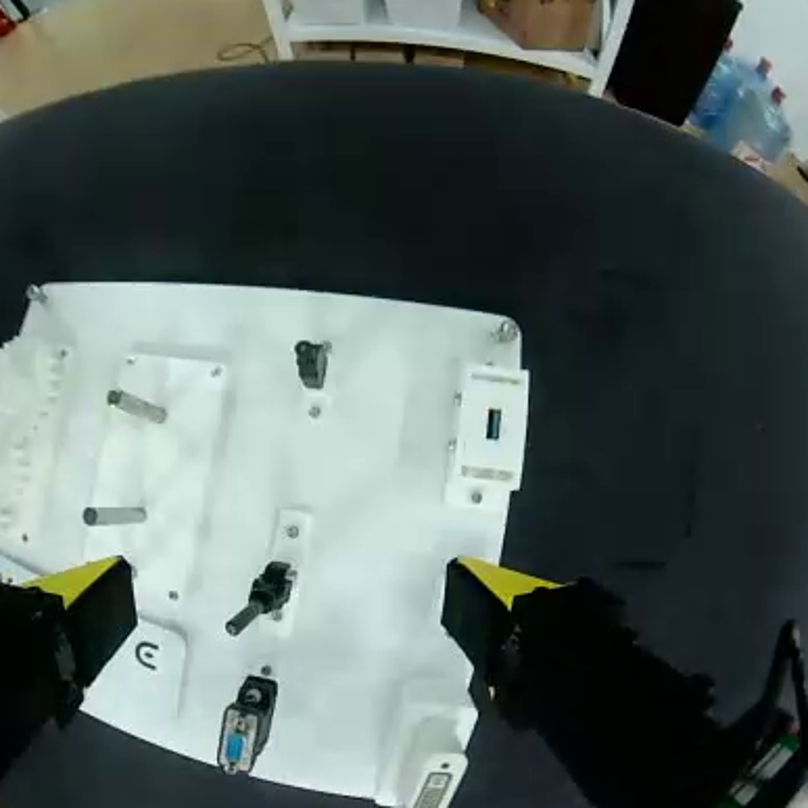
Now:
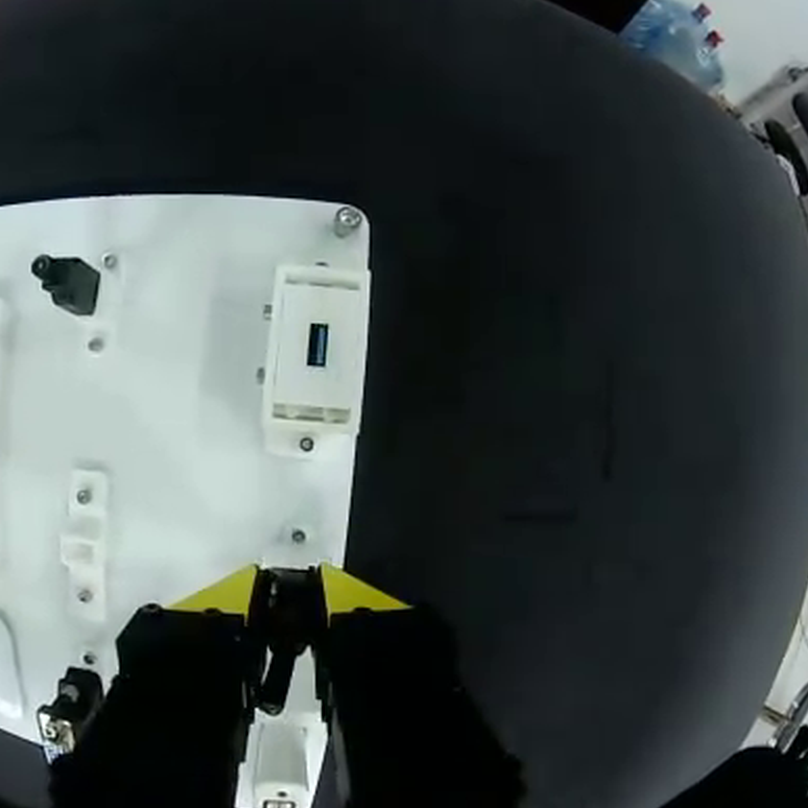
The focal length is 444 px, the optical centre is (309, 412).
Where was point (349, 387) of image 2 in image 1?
[514, 455]
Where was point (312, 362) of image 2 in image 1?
[489, 436]
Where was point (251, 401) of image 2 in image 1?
[437, 463]
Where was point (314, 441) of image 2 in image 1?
[482, 495]
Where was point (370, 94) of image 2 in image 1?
[514, 219]
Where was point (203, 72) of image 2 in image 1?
[381, 190]
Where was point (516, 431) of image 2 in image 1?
[623, 493]
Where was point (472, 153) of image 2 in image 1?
[591, 270]
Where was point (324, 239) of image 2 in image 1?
[489, 343]
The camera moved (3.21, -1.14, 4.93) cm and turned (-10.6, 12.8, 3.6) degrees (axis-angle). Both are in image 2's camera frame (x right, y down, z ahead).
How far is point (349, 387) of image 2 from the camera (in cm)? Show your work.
Match in image 1: (514, 455)
Lens distortion: too large to triangulate
Estimated depth ≈ 12.7 cm
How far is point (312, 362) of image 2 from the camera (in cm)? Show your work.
Match in image 1: (489, 436)
Lens distortion: too large to triangulate
Estimated depth ≈ 12.7 cm
